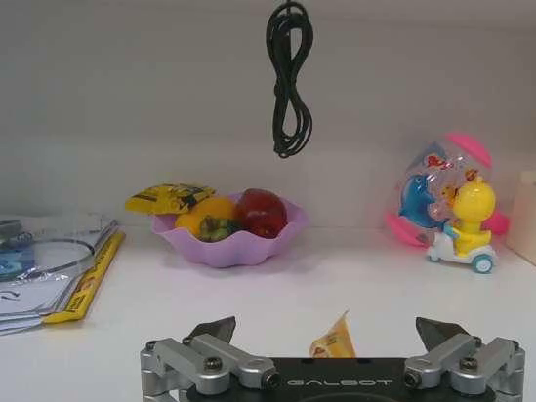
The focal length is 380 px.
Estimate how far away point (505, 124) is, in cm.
63.4
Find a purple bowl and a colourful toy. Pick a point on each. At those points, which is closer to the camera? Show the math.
Purple bowl: pixel (244, 248), depth ≈ 46.2 cm
Colourful toy: pixel (463, 243), depth ≈ 51.0 cm
Comparison: 46.2 < 51.0
Answer: purple bowl
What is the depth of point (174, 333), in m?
0.354
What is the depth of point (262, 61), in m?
0.571
